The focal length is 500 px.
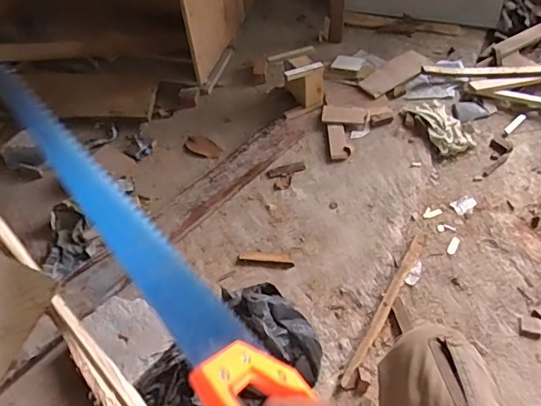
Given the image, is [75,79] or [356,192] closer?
[356,192]

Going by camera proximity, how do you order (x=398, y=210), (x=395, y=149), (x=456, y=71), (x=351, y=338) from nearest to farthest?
(x=351, y=338)
(x=398, y=210)
(x=395, y=149)
(x=456, y=71)

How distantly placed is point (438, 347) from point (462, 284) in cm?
67.3

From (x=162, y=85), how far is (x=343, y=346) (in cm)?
106.2

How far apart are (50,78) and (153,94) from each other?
0.348m

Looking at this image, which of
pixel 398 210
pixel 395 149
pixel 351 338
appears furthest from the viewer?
pixel 395 149

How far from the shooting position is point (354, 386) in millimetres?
1060

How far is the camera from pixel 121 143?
1538mm

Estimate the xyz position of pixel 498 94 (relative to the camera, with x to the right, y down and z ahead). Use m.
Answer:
(0.764, -0.361, 1.618)

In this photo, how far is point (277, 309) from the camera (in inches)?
40.48

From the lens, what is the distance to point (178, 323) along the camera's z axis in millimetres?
379

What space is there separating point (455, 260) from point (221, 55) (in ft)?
3.493

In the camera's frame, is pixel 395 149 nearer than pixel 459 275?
No

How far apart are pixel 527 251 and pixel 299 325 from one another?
65.8 cm

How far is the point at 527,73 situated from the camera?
65.09 inches

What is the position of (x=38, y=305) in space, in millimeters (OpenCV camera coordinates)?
(-186, 82, 418)

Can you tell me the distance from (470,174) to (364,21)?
795mm

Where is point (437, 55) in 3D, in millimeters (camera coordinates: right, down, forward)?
(602, -528, 1746)

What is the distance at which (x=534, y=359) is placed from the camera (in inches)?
42.53

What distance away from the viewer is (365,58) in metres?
1.764

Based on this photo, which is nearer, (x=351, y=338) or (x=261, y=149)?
(x=351, y=338)

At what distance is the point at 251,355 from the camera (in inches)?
16.48

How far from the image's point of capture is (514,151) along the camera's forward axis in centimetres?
147.5
